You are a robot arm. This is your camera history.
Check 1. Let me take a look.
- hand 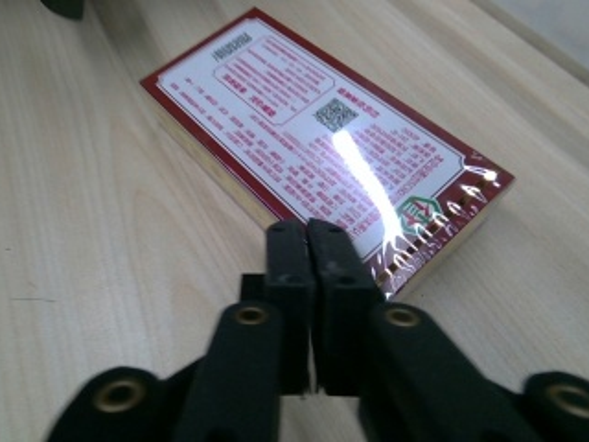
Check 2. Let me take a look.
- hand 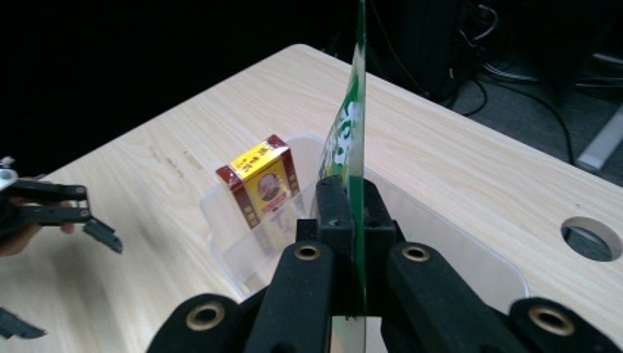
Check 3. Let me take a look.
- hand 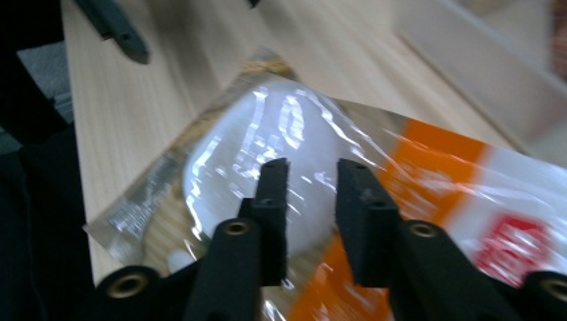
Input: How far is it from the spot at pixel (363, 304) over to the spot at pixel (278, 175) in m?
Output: I get 0.072 m.
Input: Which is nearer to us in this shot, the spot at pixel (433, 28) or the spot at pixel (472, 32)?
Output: The spot at pixel (472, 32) is closer to the camera.
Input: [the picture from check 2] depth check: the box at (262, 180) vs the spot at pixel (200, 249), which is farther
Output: That's the spot at pixel (200, 249).
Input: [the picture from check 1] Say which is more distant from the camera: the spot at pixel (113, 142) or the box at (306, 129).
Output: The spot at pixel (113, 142).
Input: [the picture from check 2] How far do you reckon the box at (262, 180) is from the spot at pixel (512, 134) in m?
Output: 1.376 m
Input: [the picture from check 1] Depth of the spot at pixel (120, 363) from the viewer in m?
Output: Maybe 0.124 m.
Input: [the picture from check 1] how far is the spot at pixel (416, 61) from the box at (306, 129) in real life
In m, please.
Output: approx 0.077 m
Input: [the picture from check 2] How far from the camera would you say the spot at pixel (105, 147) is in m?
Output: The spot at pixel (105, 147) sits about 0.492 m away.
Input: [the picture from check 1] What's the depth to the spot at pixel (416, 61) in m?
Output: 0.177 m, roughly.
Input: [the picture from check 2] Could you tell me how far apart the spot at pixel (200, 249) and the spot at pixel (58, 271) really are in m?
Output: The distance is about 0.165 m.
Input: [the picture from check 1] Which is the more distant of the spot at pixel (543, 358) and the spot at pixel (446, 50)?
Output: It's the spot at pixel (446, 50).
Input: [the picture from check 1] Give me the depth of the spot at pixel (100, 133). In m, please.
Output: Depth: 0.169 m.
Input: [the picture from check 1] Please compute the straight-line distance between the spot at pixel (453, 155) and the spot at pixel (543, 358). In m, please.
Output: 0.064 m
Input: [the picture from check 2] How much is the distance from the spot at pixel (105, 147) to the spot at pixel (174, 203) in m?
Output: Just about 0.189 m.
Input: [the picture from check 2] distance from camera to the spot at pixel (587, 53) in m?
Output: 1.089 m.
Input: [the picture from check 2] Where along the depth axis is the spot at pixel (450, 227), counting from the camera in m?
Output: It's about 0.241 m away.
